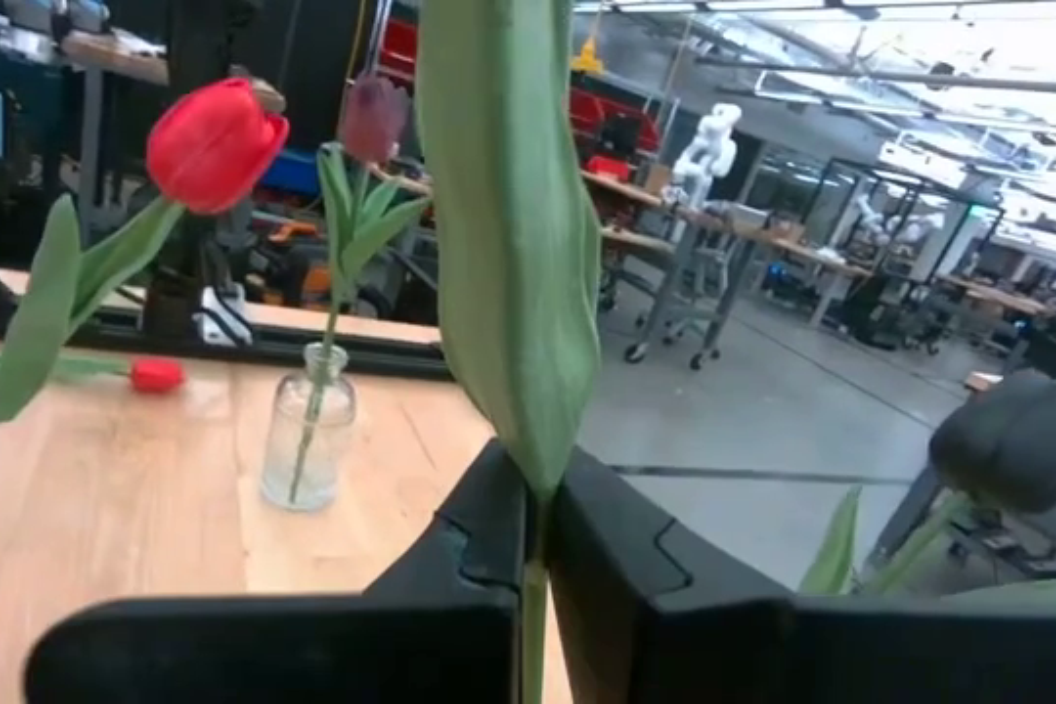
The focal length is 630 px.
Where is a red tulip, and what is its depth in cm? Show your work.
Pixel: (218, 137)
Endpoints: (165, 195), (256, 103)
Apparent size = √((256 - 165)² + (195 - 103)²) = 129 px
True size ≈ 4.3 cm
Distance from the camera = focal length · true size / apparent size = 630 · 4.3 / 129 = 21.0 cm
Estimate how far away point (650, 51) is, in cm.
500.8
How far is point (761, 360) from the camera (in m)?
4.793
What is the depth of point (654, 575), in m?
0.062
